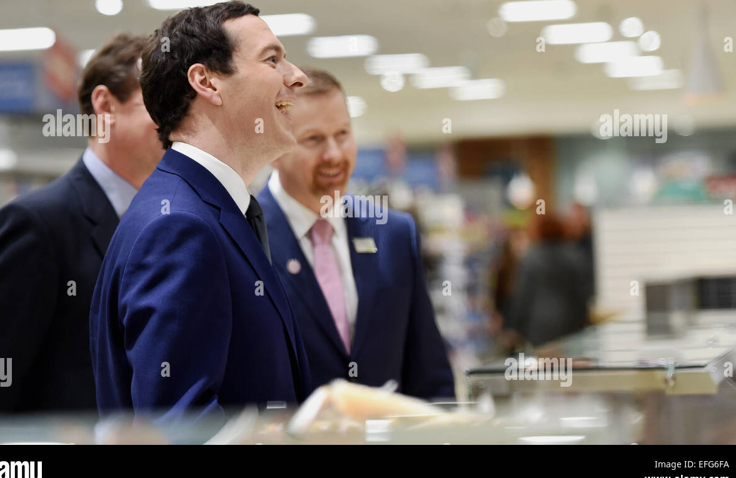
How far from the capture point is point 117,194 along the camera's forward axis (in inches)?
61.7

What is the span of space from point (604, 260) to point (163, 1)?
5.09 meters

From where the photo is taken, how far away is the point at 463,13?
850 centimetres

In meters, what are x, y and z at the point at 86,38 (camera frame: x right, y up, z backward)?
(-2.84, 2.03, -8.38)

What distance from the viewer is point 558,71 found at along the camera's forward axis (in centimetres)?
1195

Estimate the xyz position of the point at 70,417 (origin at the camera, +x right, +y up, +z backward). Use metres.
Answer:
(-0.42, -0.25, -1.17)

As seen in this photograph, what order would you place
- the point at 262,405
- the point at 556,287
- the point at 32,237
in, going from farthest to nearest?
1. the point at 556,287
2. the point at 32,237
3. the point at 262,405

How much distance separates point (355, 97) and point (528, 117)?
3500 millimetres

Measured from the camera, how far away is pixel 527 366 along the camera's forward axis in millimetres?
2074

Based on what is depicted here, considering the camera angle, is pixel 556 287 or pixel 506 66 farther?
pixel 506 66

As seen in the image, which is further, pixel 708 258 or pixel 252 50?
pixel 708 258

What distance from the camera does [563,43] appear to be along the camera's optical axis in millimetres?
10089

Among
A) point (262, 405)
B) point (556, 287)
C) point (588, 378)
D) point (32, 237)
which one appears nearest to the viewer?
point (262, 405)

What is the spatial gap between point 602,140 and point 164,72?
14911 mm

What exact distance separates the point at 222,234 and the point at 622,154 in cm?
1511

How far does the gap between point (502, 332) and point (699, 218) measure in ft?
7.28

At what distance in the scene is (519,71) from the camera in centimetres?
1182

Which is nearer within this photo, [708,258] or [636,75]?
[708,258]

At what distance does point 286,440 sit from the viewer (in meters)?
1.00

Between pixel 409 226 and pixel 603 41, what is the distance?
8.91m

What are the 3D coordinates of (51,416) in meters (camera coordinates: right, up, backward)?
(-0.46, -0.26, -1.20)

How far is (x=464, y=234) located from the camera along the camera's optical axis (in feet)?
35.5

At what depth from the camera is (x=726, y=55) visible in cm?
1107
